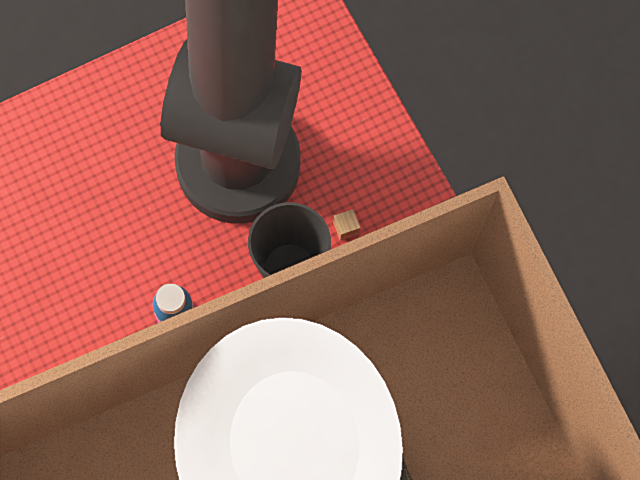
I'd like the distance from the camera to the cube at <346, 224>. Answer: 5 ft.
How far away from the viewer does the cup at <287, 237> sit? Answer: 5 ft.
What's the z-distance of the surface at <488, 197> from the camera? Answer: 4 ft.
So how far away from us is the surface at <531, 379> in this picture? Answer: 5 ft.
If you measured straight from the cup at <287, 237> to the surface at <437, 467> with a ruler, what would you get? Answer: 1 ft.
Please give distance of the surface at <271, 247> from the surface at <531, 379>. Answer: 1 ft.
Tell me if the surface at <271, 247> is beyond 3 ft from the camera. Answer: Yes.
